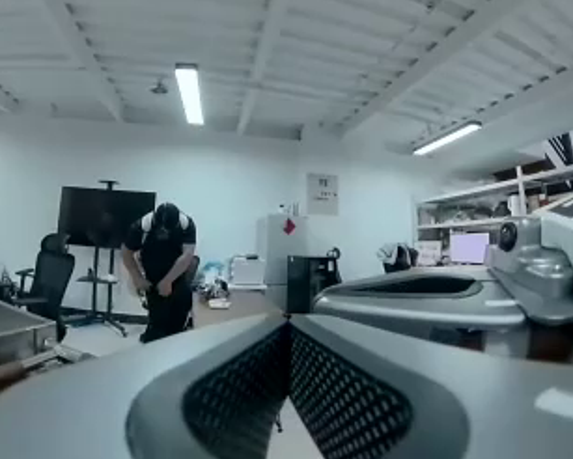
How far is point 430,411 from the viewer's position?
0.058 metres

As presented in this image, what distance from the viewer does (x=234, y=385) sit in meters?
0.084

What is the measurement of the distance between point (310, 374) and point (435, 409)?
5.0 cm

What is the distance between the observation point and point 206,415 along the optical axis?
72 millimetres

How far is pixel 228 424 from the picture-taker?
80mm

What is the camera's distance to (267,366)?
0.326 feet

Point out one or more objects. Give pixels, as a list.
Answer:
- person (163,269)

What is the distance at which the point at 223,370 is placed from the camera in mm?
79

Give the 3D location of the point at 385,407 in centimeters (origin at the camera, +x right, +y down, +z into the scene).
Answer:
(2.6, 4.8, 6.8)

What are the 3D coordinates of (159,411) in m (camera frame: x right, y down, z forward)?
(-0.028, 0.043, 0.058)

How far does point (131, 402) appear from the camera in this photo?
0.059 metres

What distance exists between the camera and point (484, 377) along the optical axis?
64mm
